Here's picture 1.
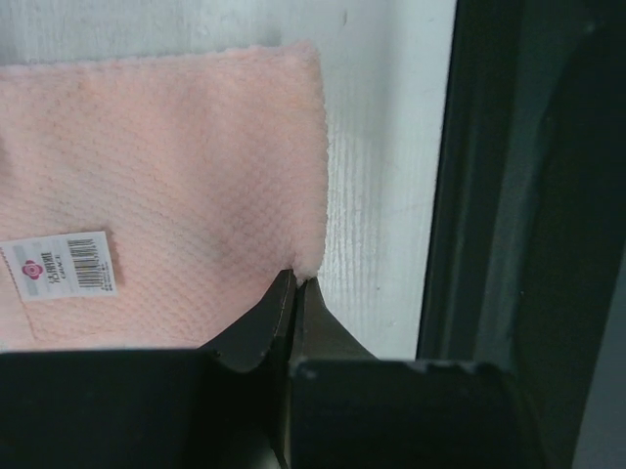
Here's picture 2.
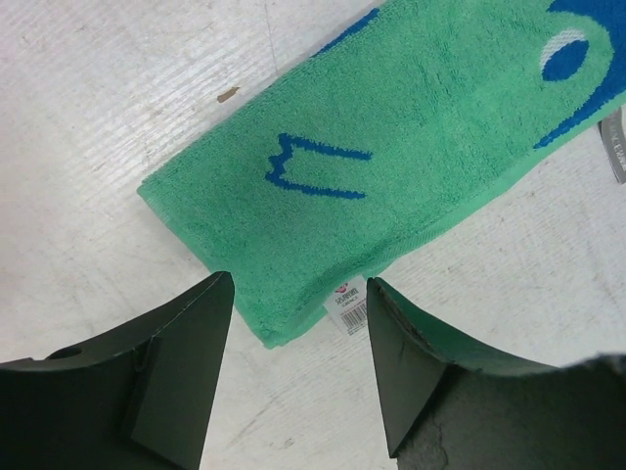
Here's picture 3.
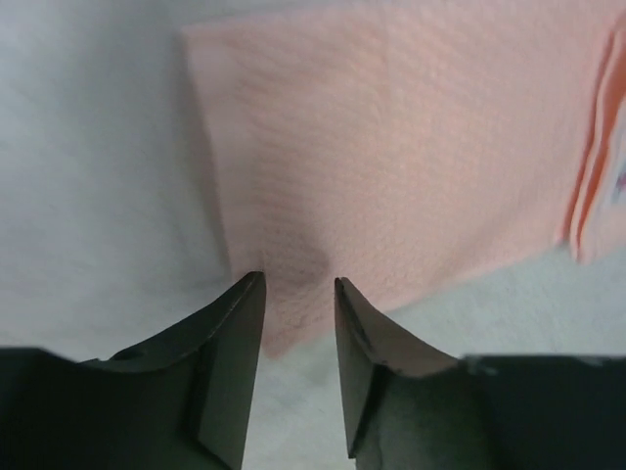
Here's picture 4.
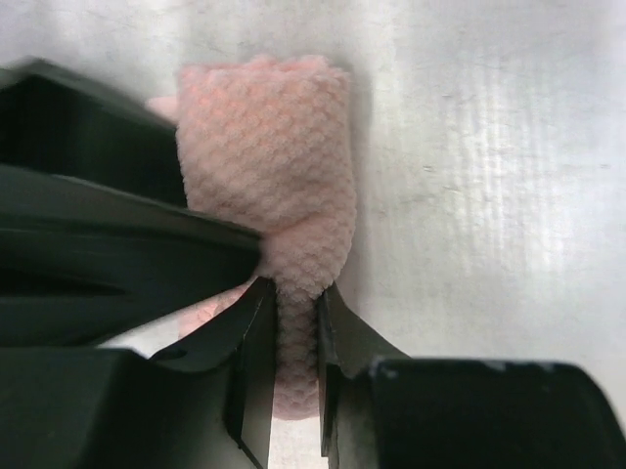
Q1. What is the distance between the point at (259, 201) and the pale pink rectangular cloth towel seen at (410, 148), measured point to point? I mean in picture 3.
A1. Best guess: 2.6 in.

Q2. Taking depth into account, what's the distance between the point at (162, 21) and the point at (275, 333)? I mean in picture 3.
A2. 5.0 in

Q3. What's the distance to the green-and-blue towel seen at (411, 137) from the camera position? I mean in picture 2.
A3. 8.5 in, roughly.

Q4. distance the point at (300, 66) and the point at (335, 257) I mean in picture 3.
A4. It comes to 3.1 in.

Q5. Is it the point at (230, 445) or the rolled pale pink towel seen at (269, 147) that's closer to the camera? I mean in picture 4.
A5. The point at (230, 445) is in front.

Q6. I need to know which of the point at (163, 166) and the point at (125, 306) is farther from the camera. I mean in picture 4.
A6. The point at (163, 166) lies farther out.

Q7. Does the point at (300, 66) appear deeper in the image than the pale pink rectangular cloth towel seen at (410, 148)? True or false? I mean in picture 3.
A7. False.

